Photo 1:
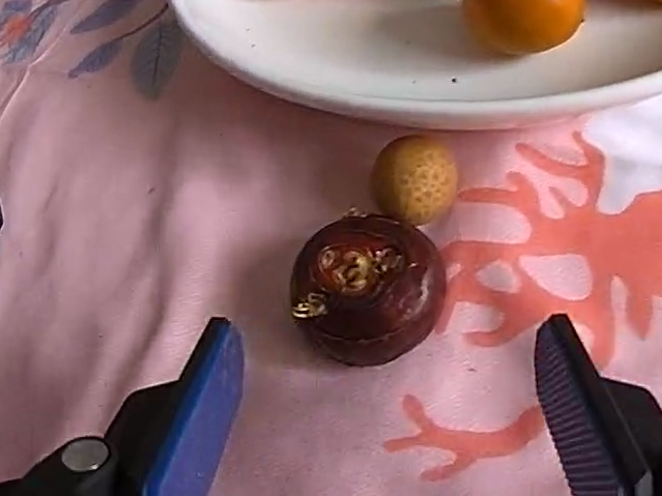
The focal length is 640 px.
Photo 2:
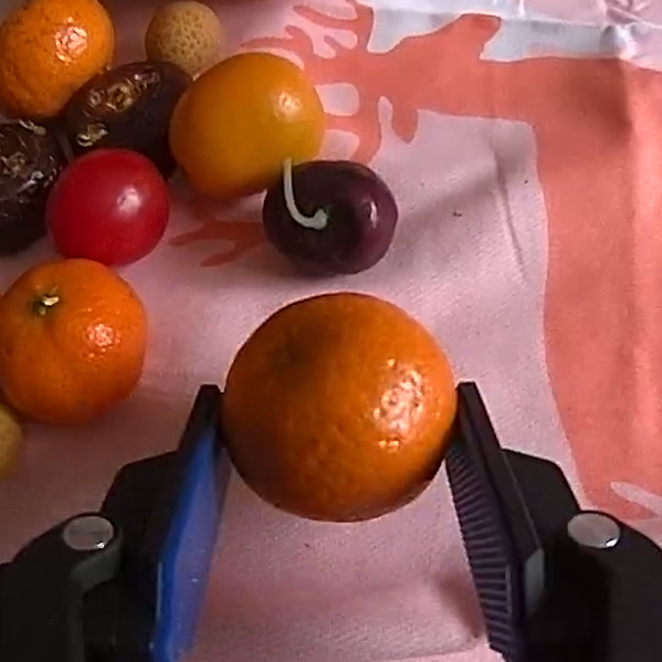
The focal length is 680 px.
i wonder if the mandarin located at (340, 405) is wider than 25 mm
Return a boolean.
true
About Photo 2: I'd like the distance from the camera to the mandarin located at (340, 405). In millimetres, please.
100
